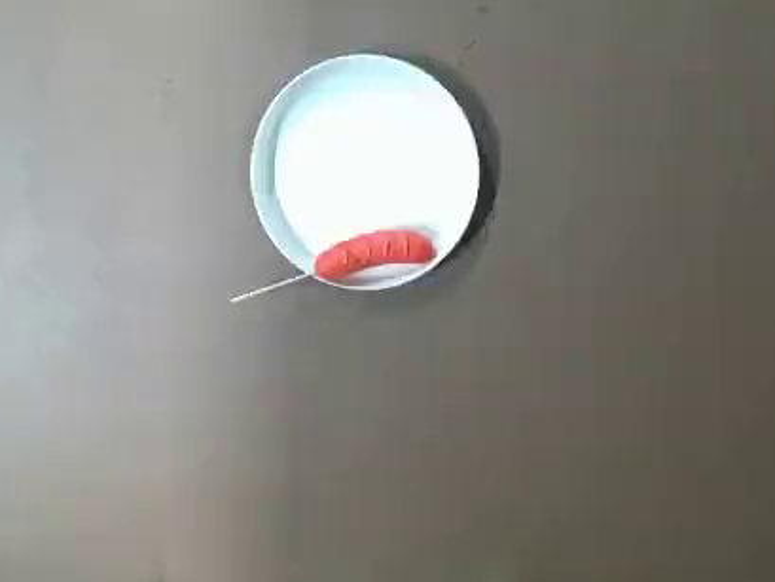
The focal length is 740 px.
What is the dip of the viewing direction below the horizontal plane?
79°
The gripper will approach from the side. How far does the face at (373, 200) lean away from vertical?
89°
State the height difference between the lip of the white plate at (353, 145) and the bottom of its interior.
0.5 inches
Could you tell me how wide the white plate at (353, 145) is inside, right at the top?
6.8 inches
